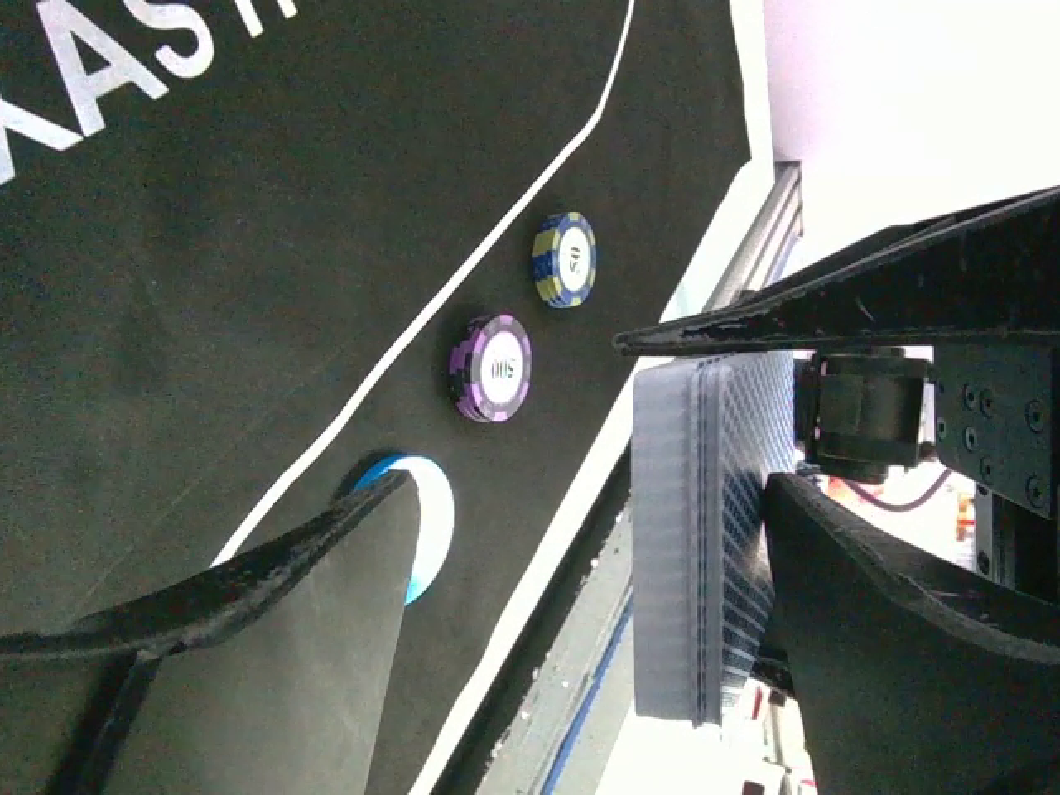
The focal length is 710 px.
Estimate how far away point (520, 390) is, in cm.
28.0
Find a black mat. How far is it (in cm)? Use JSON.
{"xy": [139, 332], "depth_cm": 15.5}
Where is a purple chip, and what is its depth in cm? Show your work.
Position in the image: (491, 370)
Endpoints: (484, 421), (495, 315)
Size in pixels = sqrt((495 - 484)^2 + (421 - 315)^2) = 107 px
Real size: about 3.9 cm
Depth = focal length * real size / size in pixels = 710 * 3.9 / 107 = 25.9 cm
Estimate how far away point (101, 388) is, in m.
0.149
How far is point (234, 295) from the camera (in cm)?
17.5
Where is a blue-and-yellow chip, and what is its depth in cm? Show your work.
Position in the image: (565, 262)
Endpoints: (563, 214), (563, 308)
Size in pixels = 308 - 214 = 94 px
Real size: about 3.9 cm
Depth = focal length * real size / size in pixels = 710 * 3.9 / 94 = 29.5 cm
